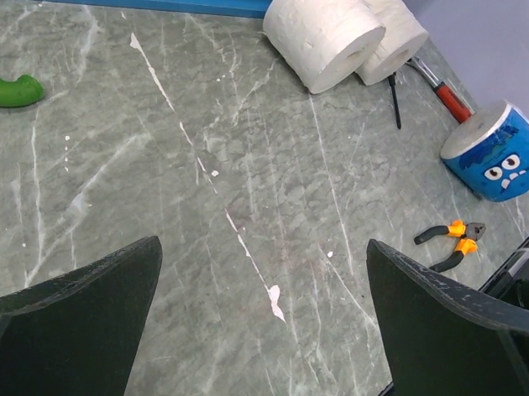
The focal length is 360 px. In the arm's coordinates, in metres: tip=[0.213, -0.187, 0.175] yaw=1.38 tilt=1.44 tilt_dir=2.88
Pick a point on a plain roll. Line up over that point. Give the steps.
Plain roll: at (326, 33)
Where the gripper would land: (167, 323)
Gap right in the image ≈ 0.101 m
Gap up in the image ≈ 0.302 m
Image right, in the arm's axes = (cos(yaw), sin(yaw)) = (cos(1.38), sin(1.38)) = (0.190, 0.982)
Image up, in the arm's axes = (-sin(yaw), cos(yaw)) = (-0.982, 0.190)
Move = gap right × image right + gap up × image up = 0.101 × (0.190, 0.982) + 0.302 × (-0.982, 0.190) = (-0.277, 0.157) m
Target = tip + move = (0.213, -0.187) + (-0.277, 0.157) = (-0.064, -0.030) m
Length of the move = √((-0.277)² + 0.157²) = 0.318 m
Lined up before moving (within 0.02 m)? 0.318 ≥ 0.02, so no
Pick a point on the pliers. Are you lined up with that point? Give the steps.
Pliers: at (467, 231)
Where the gripper would land: (167, 323)
Gap right in the image ≈ 0.370 m
Gap up in the image ≈ 0.156 m
Image right, in the arm's axes = (cos(yaw), sin(yaw)) = (cos(1.38), sin(1.38)) = (0.190, 0.982)
Image up, in the arm's axes = (-sin(yaw), cos(yaw)) = (-0.982, 0.190)
Move = gap right × image right + gap up × image up = 0.370 × (0.190, 0.982) + 0.156 × (-0.982, 0.190) = (-0.083, 0.393) m
Target = tip + move = (0.213, -0.187) + (-0.083, 0.393) = (0.130, 0.206) m
Length of the move = √((-0.083)² + 0.393²) = 0.402 m
Lined up (within 0.02 m)? 0.402 ≥ 0.02, so no
